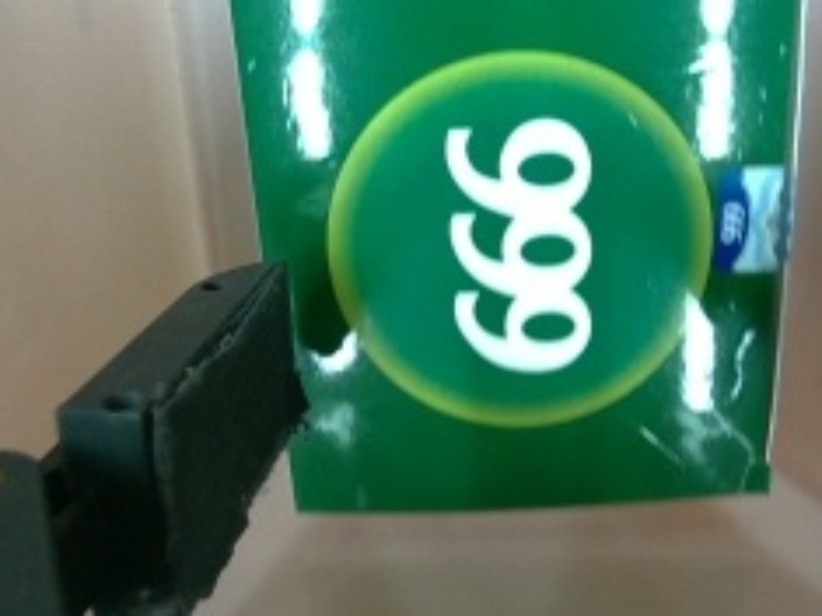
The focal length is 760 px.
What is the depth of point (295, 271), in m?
0.089
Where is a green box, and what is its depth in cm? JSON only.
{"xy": [519, 61], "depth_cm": 9.9}
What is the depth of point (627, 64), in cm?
9.9
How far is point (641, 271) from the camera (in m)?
0.108
